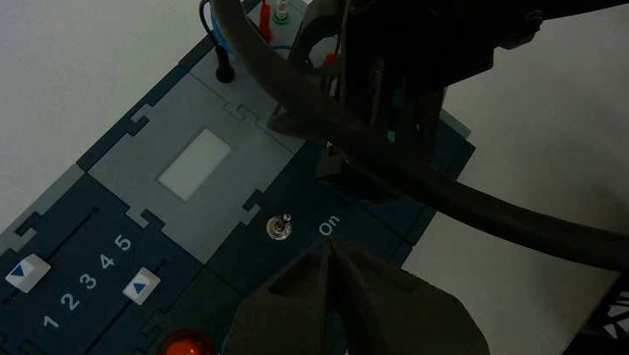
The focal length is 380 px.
**Next: the point at 488,312 or the point at 197,215, which is closer to the camera?**
The point at 197,215.

**Distance, the point at 69,95 to the point at 131,320? Roughly is fine.**
22 centimetres.

**I need to know which of the point at 612,51 and the point at 185,191 is farther from the camera.**
The point at 612,51.

